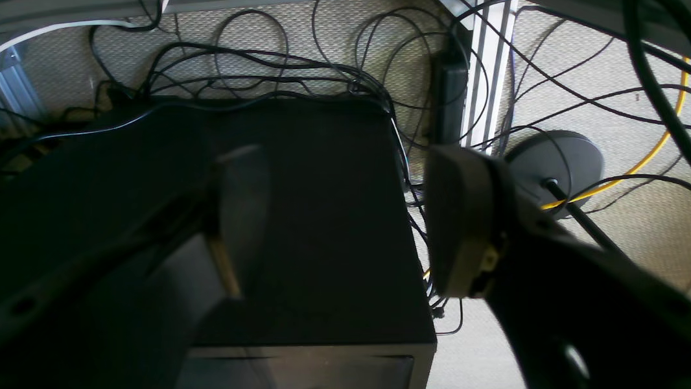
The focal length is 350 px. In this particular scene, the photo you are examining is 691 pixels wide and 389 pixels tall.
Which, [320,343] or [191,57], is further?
[191,57]

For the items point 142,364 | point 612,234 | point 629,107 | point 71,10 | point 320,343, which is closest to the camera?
point 142,364

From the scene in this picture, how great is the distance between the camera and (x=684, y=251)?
909 mm

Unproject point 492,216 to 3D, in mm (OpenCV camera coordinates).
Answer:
(35, 5, 83)

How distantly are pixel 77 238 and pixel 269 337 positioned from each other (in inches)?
9.09

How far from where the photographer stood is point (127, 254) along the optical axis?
70 millimetres

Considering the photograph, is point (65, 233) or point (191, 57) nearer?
point (65, 233)

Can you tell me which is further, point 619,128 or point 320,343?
point 619,128

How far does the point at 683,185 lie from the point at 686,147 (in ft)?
2.761

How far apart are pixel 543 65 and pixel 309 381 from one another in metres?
0.639

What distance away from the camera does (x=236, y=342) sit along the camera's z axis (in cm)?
25.6

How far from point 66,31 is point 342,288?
0.654m

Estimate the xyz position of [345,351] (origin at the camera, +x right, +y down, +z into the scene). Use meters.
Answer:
(0.000, 0.113, 0.255)

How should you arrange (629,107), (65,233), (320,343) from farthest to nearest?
1. (629,107)
2. (65,233)
3. (320,343)

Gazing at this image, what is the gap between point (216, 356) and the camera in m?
0.260

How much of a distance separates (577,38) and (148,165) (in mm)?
706

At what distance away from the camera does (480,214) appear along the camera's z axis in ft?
0.271

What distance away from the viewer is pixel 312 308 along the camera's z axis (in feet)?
0.904

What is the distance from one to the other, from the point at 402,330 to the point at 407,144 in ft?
1.573

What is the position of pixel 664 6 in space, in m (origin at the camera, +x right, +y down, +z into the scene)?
(0.172, -0.101, 0.181)

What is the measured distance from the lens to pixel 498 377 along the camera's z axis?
119.3cm

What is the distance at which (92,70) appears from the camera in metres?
0.631

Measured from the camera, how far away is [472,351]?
3.710 feet
